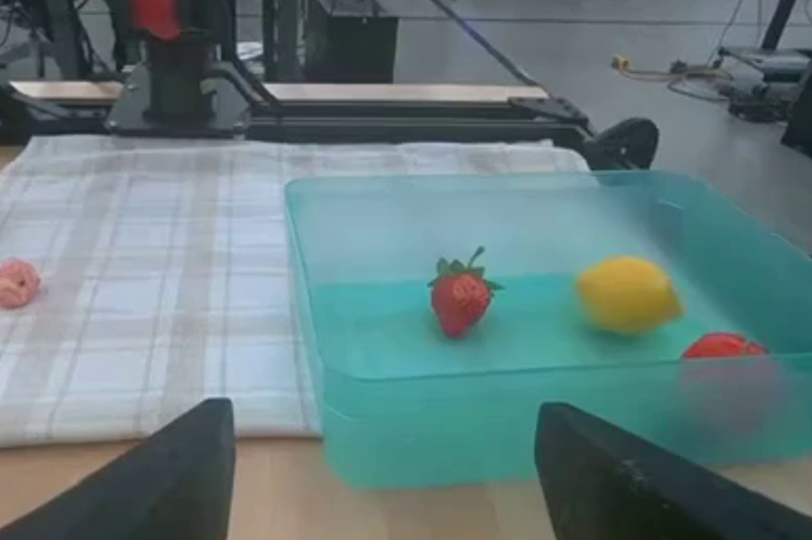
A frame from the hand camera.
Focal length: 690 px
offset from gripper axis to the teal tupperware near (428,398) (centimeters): 3.2 right, 5.8 down
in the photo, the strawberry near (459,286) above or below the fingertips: above
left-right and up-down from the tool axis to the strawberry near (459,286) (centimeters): 6.9 right, 5.2 down
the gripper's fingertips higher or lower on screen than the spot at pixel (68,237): lower
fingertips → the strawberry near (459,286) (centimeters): 28.0
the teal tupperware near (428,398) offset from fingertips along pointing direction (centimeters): 13.8
